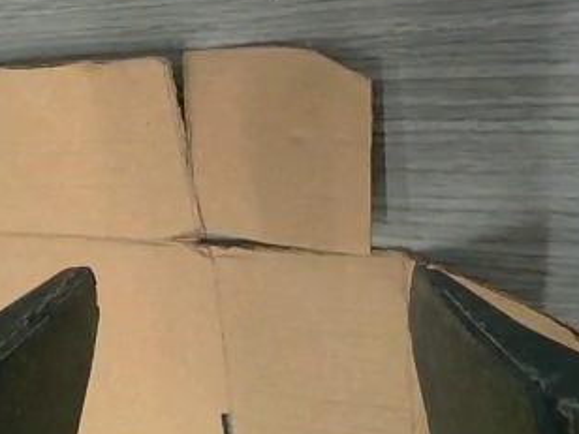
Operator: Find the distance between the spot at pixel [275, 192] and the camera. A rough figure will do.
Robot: 217 mm
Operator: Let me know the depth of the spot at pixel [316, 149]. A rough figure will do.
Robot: 209 mm
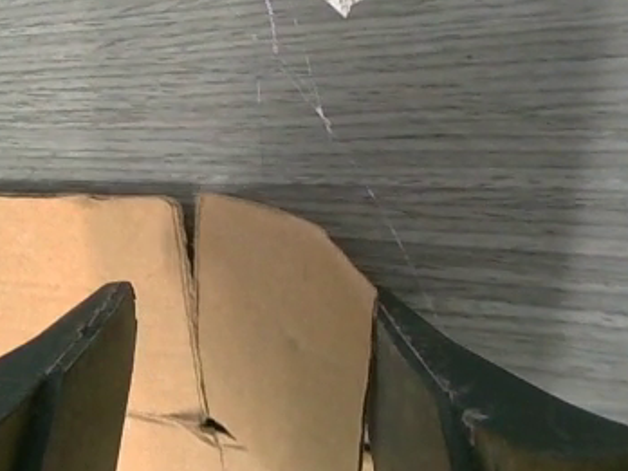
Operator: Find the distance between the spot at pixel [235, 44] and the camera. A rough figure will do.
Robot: 150 mm
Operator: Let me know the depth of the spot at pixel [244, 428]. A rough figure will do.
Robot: 173 mm
